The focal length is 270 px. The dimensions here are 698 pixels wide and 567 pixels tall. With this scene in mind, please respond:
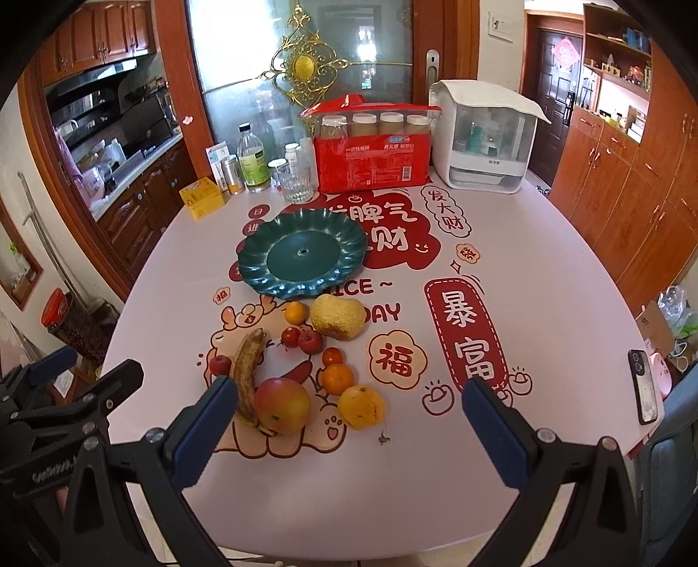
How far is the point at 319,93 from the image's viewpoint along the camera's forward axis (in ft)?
1.87

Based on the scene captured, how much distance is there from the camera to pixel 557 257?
46.9cm

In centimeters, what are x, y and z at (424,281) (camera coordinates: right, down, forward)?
(12.6, -3.1, 44.0)

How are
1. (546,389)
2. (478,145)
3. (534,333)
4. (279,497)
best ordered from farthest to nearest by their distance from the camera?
(478,145), (534,333), (546,389), (279,497)

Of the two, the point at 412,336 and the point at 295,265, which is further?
the point at 295,265

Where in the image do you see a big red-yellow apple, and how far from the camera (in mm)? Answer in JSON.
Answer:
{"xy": [282, 406], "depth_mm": 270}

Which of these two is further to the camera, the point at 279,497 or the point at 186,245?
the point at 186,245

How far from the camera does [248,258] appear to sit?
18.60 inches

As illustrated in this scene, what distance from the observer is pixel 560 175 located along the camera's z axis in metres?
1.50

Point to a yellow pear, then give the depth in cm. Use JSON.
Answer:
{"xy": [338, 316], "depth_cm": 33.3}

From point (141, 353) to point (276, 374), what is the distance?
282mm

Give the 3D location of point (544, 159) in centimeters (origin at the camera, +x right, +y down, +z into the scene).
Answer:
(216.4, -156.8, 206.3)

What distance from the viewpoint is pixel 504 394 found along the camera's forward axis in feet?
1.02

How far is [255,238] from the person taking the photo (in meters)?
0.50

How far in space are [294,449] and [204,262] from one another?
422mm

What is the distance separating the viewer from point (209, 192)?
0.62m

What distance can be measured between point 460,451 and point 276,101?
883 millimetres

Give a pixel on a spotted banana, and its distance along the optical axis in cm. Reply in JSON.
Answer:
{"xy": [247, 375], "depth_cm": 31.9}

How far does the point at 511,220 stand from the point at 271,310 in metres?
0.58

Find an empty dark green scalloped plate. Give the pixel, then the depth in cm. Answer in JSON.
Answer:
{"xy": [302, 256], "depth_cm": 48.2}

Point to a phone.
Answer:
(642,386)

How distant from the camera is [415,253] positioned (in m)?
0.48
